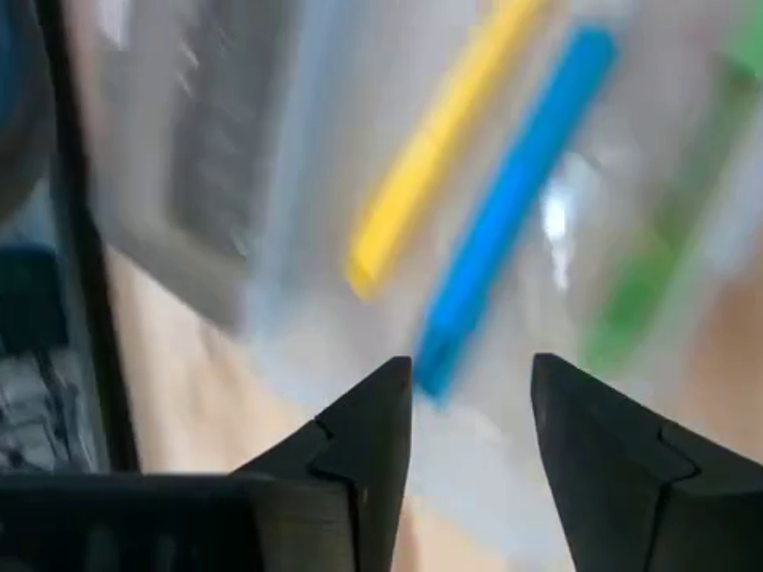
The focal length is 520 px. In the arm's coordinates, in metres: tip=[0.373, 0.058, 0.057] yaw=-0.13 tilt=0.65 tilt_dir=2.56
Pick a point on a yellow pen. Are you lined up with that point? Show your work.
Yellow pen: pixel (441, 135)
Spot straight below the gripper: (572, 339)
Offset right in the image: about -0.038 m
Offset up in the image: about 0.064 m
Image right, in the arm's axes = (cos(yaw), sin(yaw)) = (cos(-0.13), sin(-0.13)) = (0.992, -0.130)
Image up, in the arm's axes = (-sin(yaw), cos(yaw)) = (0.130, 0.992)
Move = offset right * image right + offset up * image up = -0.038 * (0.992, -0.130) + 0.064 * (0.130, 0.992) = (-0.029, 0.068) m
New position = tip + move = (0.373, 0.058) + (-0.029, 0.068) = (0.344, 0.126) m
Length of the move = sqrt((-0.029)^2 + 0.068^2) = 0.074 m
Lined up (within 0.02 m)? 0.074 >= 0.02, so no
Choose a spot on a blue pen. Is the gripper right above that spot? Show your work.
Blue pen: pixel (512, 200)
Spot straight below the gripper: (572, 339)
Offset right in the image: about -0.014 m
Offset up in the image: about 0.043 m
Image right, in the arm's axes = (cos(yaw), sin(yaw)) = (cos(-0.13), sin(-0.13)) = (0.992, -0.130)
Image up, in the arm's axes = (-sin(yaw), cos(yaw)) = (0.130, 0.992)
Move = offset right * image right + offset up * image up = -0.014 * (0.992, -0.130) + 0.043 * (0.130, 0.992) = (-0.008, 0.044) m
New position = tip + move = (0.373, 0.058) + (-0.008, 0.044) = (0.365, 0.102) m
Length of the move = sqrt((-0.008)^2 + 0.044^2) = 0.045 m
Lined up (within 0.02 m)? 0.045 >= 0.02, so no
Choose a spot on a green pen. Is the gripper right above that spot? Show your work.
Green pen: pixel (679, 200)
Spot straight below the gripper: (572, 339)
Offset right in the image: about 0.030 m
Offset up in the image: about 0.040 m
Image right, in the arm's axes = (cos(yaw), sin(yaw)) = (cos(-0.13), sin(-0.13)) = (0.992, -0.130)
Image up, in the arm's axes = (-sin(yaw), cos(yaw)) = (0.130, 0.992)
Move = offset right * image right + offset up * image up = 0.030 * (0.992, -0.130) + 0.040 * (0.130, 0.992) = (0.035, 0.036) m
New position = tip + move = (0.373, 0.058) + (0.035, 0.036) = (0.408, 0.094) m
Length of the move = sqrt(0.035^2 + 0.036^2) = 0.050 m
Lined up (within 0.02 m)? 0.050 >= 0.02, so no
